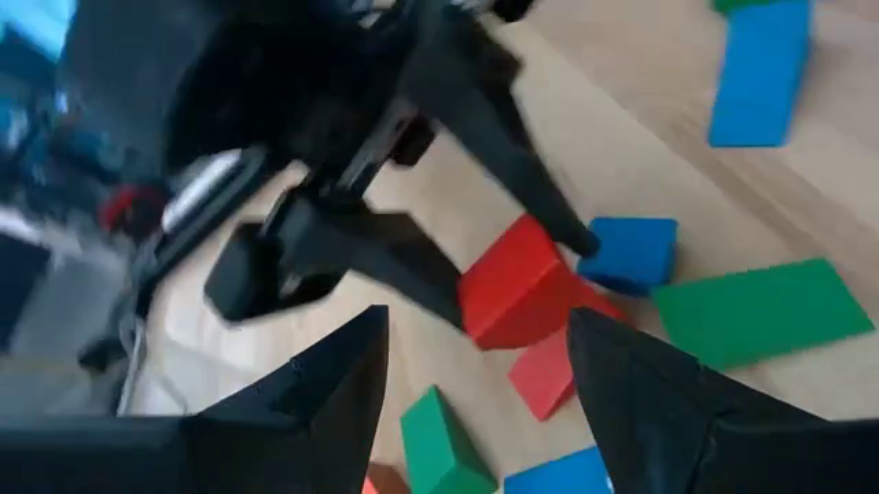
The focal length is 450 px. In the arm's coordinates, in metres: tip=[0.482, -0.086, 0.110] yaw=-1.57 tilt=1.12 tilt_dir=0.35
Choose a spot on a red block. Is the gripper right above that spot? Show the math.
Red block: pixel (511, 283)
Spot straight below the gripper: (626, 434)
Error right in the image ≈ 0.001 m
Error up in the image ≈ 0.021 m
Image right, in the arm's axes = (cos(yaw), sin(yaw)) = (cos(-1.57), sin(-1.57)) = (0.001, -1.000)
Image up, in the arm's axes = (-sin(yaw), cos(yaw)) = (1.000, 0.001)
Move = error right * image right + error up * image up = 0.001 * (0.001, -1.000) + 0.021 * (1.000, 0.001) = (0.021, -0.001) m
Goal = tip + move = (0.482, -0.086) + (0.021, -0.001) = (0.503, -0.087) m
Length of the move = sqrt(0.021^2 + (-0.001)^2) = 0.021 m
Lined up (within 0.02 m)? 0.021 >= 0.02, so no
